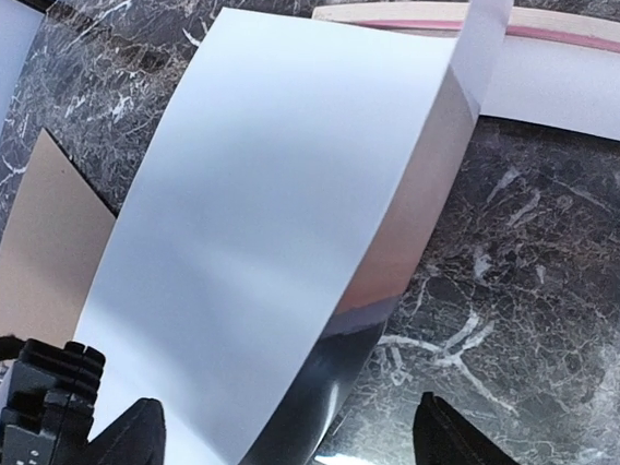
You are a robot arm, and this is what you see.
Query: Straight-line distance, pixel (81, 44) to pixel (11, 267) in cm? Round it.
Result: 31 centimetres
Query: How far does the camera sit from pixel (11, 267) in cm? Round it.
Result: 37 centimetres
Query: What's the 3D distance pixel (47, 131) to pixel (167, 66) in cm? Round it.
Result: 23 centimetres
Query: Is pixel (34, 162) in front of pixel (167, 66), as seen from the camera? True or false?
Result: false
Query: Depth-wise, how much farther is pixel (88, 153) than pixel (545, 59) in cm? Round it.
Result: 16 centimetres
